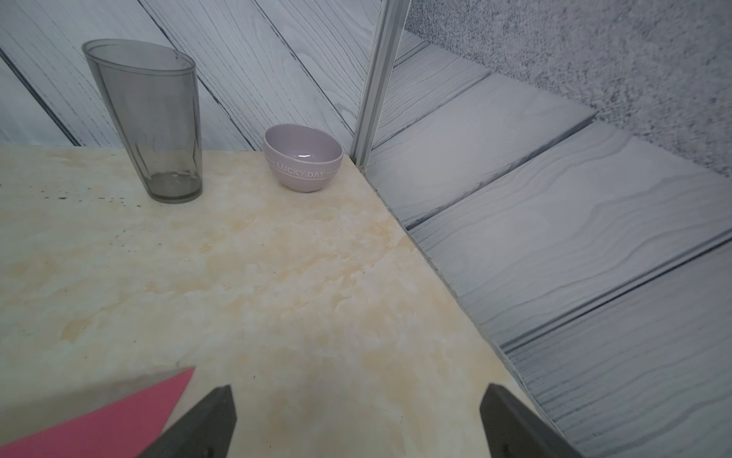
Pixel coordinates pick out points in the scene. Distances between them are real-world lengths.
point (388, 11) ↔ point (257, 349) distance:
19.5 in
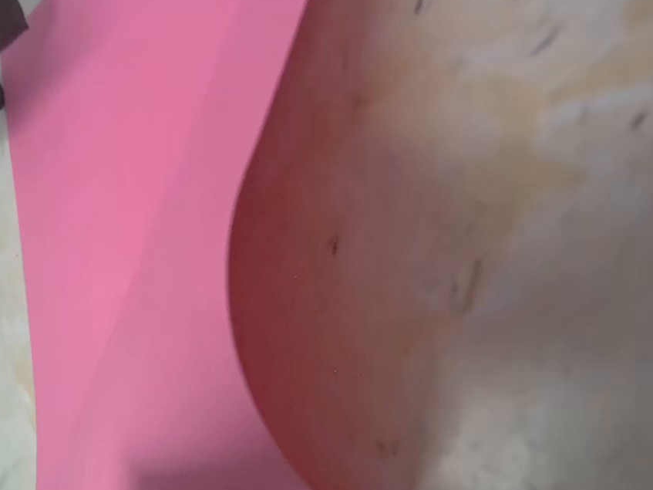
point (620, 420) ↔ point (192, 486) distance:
3.8 in
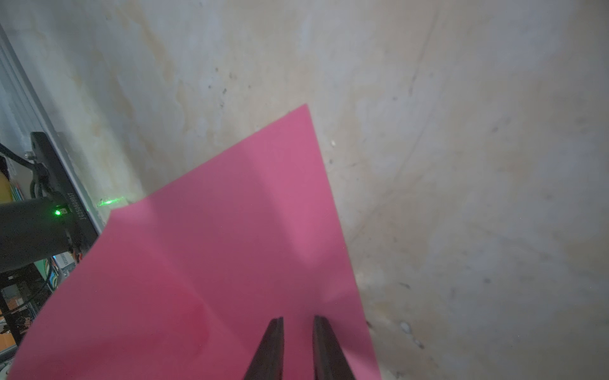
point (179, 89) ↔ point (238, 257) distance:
3.4 in
